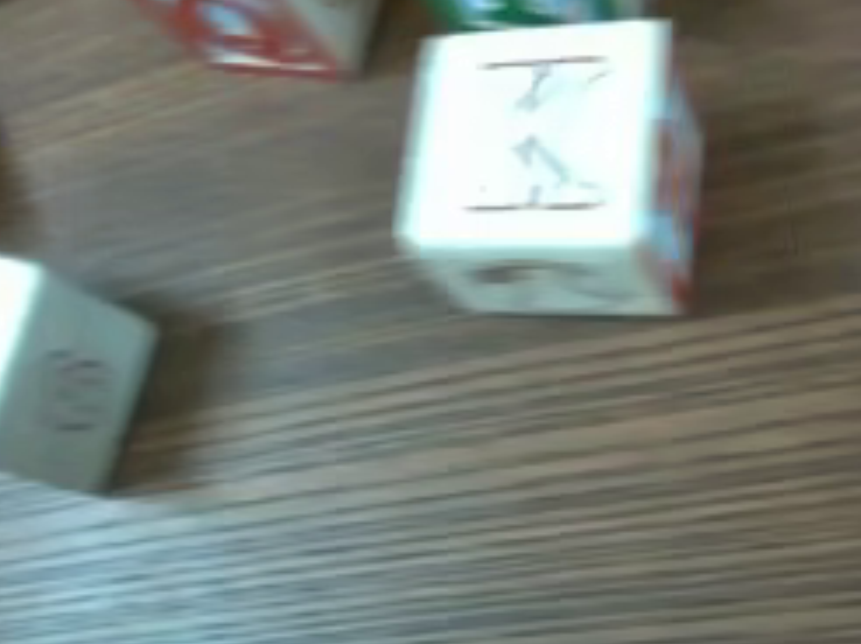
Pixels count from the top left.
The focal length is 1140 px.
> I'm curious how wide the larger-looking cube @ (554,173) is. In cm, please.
3.9 centimetres
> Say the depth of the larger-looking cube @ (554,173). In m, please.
0.139 metres
